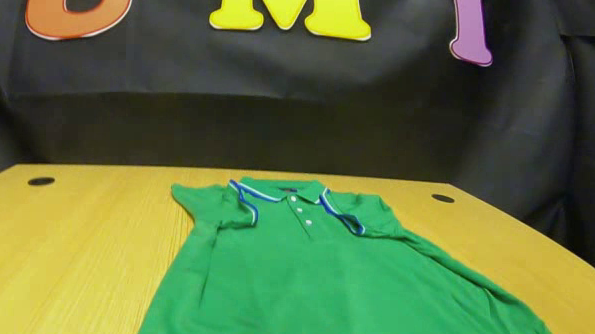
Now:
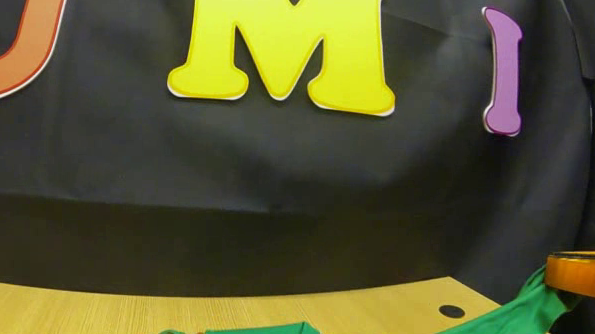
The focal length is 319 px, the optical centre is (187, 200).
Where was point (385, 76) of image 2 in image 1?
[362, 15]
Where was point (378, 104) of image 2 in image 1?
[357, 32]
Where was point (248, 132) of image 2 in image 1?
[265, 49]
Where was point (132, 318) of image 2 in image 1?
[189, 175]
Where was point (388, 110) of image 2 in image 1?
[366, 36]
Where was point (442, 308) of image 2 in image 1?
[434, 195]
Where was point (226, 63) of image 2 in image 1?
[247, 8]
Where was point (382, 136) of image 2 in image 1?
[363, 53]
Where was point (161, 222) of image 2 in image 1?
[209, 108]
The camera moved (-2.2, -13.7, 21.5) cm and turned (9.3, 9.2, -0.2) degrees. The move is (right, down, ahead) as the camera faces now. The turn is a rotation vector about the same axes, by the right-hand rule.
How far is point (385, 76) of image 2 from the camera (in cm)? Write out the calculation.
Match in image 1: (362, 15)
Lens distortion: too large to triangulate
Estimated depth ≈ 38.5 cm
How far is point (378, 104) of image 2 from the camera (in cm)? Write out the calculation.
Match in image 1: (357, 32)
Lens distortion: too large to triangulate
Estimated depth ≈ 39.5 cm
